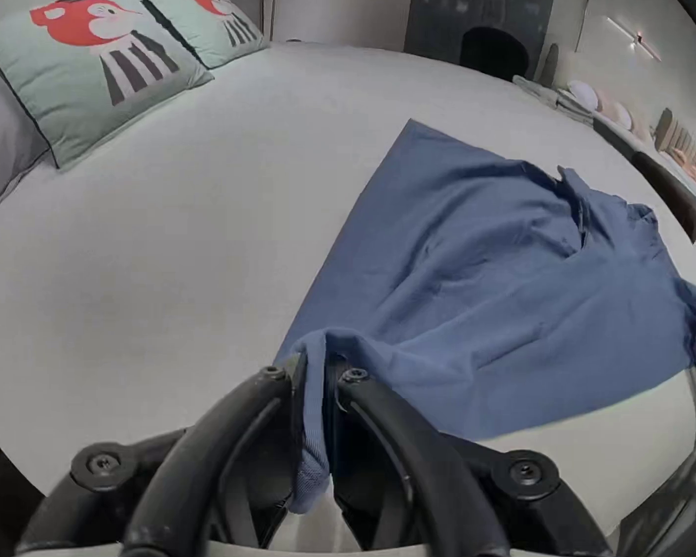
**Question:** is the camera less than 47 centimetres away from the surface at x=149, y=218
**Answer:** yep

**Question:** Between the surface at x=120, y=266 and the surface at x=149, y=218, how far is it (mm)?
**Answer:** Just about 59 millimetres.

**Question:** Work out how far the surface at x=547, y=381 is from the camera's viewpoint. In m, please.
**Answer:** Depth: 0.169 metres.

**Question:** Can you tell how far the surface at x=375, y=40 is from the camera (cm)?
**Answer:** Approximately 195.7 centimetres.

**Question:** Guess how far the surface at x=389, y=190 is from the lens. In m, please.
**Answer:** About 0.271 metres from the camera.

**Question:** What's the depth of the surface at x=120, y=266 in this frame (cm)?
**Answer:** The camera is 18.0 centimetres from the surface at x=120, y=266.

